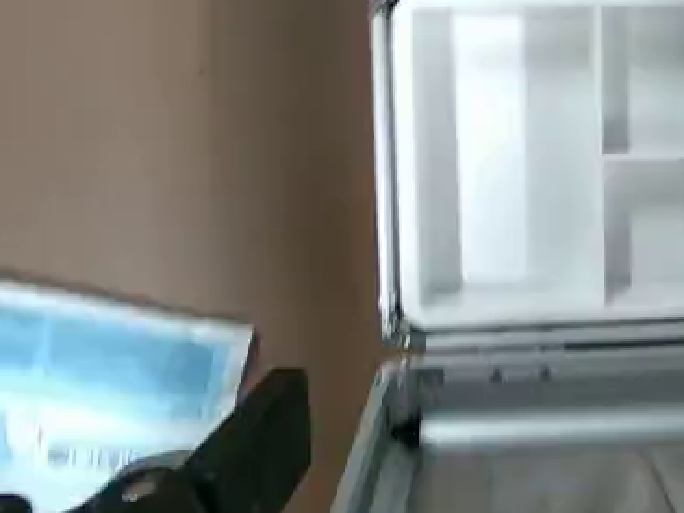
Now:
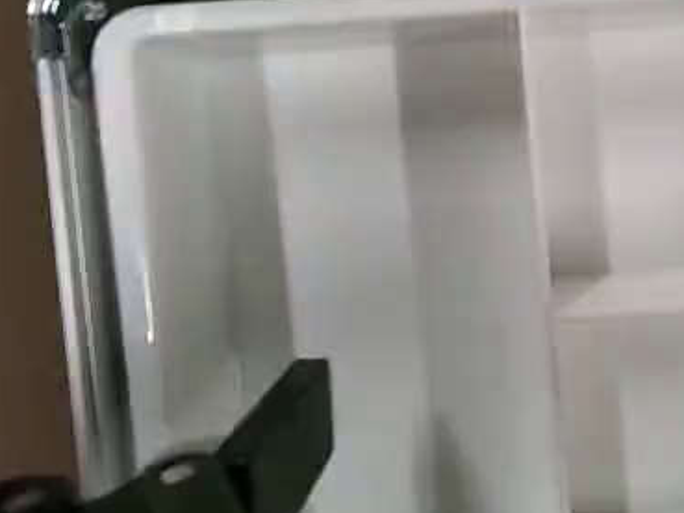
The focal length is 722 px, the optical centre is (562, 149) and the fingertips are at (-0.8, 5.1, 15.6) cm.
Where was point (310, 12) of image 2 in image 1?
out of view
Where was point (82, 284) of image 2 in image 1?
[385, 147]
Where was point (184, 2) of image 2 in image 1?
out of view
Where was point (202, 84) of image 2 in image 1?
[438, 34]
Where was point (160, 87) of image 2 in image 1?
[420, 35]
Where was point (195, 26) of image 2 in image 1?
[437, 5]
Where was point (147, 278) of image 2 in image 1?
[409, 143]
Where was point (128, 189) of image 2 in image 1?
[405, 91]
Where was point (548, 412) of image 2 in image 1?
[597, 217]
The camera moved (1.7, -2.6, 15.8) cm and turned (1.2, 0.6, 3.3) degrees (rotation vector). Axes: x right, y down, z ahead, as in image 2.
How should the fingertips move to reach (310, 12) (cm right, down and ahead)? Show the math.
In image 1: out of view, so can't triangulate
Estimated depth ≈ 14.8 cm
Right of the camera = (x - centre x) · depth / focal length = (310 - 562) · 14.8 / 722 = -5.2 cm
Down from the camera = (y - centre y) · depth / focal length = (12 - 149) · 14.8 / 722 = -2.8 cm
From the fingertips = (right, down, depth) - fingertips = (-5.2, -2.8, 14.8) - (-0.8, 5.1, 15.6) = (-4.4, -7.9, -0.8) cm
Between the fingers? no
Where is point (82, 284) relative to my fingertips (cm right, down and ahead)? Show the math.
In image 1: (385, 147)
Lens distortion: small
Corrected for the turn = (385, 147) rotated by (-1.2, -0.6, -3.3) degrees = (378, 173)
Disparity in x = 378 - 82 = 296 px
Pixels from centre = 378 - 562 = -184 px
Depth = (focal length · move right - pixels from centre · move ahead) / disparity = (722 · 1.7 - (-184) · 15.8) / 296 = (1227.4 - (-2907.2)) / 296 = 4134.6 / 296 = 14.0 cm
Right of the camera = (x - centre x) · depth / focal length = (82 - 562) · 14.0 / 722 = -9.3 cm
Down from the camera = (y - centre y) · depth / focal length = (284 - 149) · 14.0 / 722 = 2.6 cm
From the fingertips = (right, down, depth) - fingertips = (-9.3, 2.6, 14.0) - (-0.8, 5.1, 15.6) = (-8.5, -2.5, -1.6) cm
Between the fingers? no
